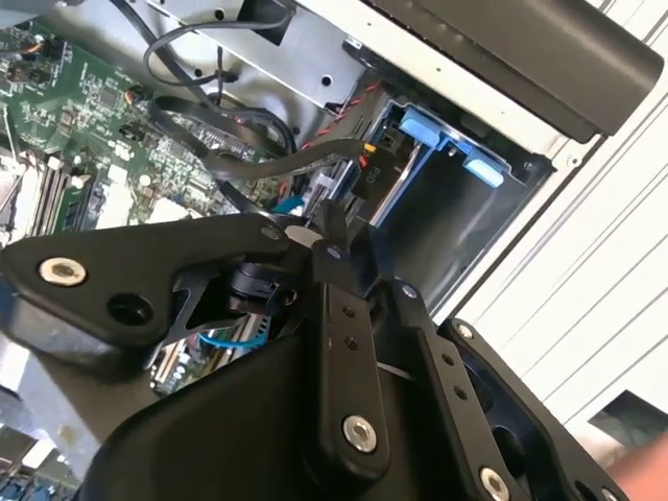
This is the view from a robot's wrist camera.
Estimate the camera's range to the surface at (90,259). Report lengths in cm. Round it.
The depth is 7 centimetres.
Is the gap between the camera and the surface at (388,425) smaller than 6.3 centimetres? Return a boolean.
false
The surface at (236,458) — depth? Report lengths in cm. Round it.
It's 6 centimetres away.
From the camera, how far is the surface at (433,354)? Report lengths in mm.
The camera is 95 millimetres from the surface at (433,354).
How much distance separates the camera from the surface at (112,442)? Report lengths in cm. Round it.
6 centimetres.
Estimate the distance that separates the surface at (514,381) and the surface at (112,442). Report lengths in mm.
I get 90 millimetres.
